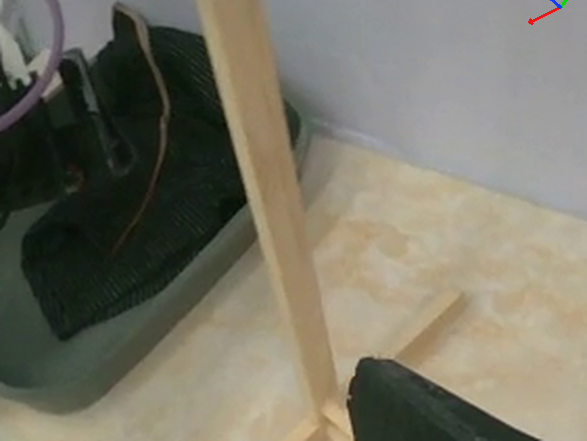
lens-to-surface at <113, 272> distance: 73.9 cm.
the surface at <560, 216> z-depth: 73.8 cm.
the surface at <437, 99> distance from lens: 73.5 cm.
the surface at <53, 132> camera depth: 60.7 cm.
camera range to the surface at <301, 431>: 62.2 cm.
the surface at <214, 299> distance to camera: 72.7 cm.
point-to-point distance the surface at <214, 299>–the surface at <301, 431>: 14.9 cm.
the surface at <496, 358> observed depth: 66.6 cm.
